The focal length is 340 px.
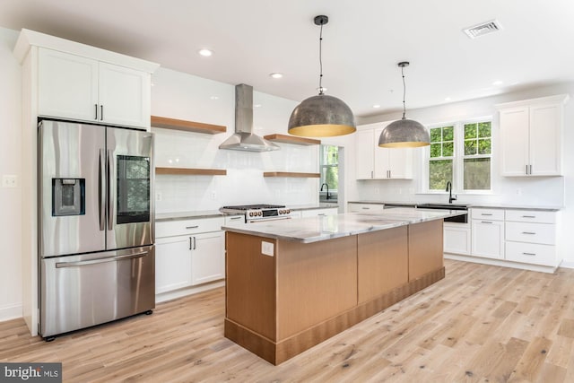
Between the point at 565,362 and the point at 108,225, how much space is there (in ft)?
11.9

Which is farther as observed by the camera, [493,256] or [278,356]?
[493,256]

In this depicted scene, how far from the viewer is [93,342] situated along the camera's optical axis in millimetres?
2676

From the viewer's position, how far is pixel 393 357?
2426mm

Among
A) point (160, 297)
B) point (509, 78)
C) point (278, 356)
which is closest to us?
point (278, 356)

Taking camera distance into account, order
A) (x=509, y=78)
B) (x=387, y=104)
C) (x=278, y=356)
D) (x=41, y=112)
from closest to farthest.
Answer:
1. (x=278, y=356)
2. (x=41, y=112)
3. (x=509, y=78)
4. (x=387, y=104)

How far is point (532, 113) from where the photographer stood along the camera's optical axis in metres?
4.90

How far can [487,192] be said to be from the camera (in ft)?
18.5

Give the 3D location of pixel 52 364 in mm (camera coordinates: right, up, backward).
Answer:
(-1622, -1197, -2336)

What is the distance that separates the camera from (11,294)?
122 inches

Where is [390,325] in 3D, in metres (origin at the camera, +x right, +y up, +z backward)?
(0.92, -1.18, -2.99)

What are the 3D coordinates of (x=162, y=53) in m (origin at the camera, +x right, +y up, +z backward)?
(-1.36, 1.51, -3.70)

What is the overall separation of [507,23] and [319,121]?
6.75ft

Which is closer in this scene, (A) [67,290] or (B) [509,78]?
(A) [67,290]

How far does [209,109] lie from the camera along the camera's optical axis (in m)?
4.62

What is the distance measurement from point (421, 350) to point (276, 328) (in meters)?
1.12

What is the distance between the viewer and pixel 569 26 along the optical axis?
3.11 meters

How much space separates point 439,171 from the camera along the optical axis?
625 cm

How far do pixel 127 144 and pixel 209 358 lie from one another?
196 centimetres

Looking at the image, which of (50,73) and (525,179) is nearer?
(50,73)

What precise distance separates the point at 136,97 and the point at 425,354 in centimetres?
331

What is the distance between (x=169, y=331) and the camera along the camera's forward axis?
2875mm

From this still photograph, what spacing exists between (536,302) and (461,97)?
3.38 metres
